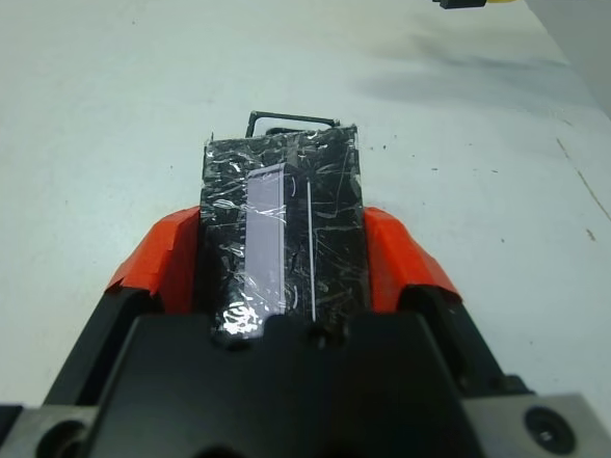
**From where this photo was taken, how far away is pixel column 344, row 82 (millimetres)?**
234 mm from the camera.

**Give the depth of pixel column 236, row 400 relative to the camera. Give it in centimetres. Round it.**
Depth: 4 cm.

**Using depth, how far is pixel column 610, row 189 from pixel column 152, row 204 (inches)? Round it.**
~11 in

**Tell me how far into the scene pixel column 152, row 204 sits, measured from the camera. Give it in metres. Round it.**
Estimated at 0.16 m.

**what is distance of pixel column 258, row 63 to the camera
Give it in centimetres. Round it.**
Close to 24 cm.

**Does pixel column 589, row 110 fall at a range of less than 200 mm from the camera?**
no

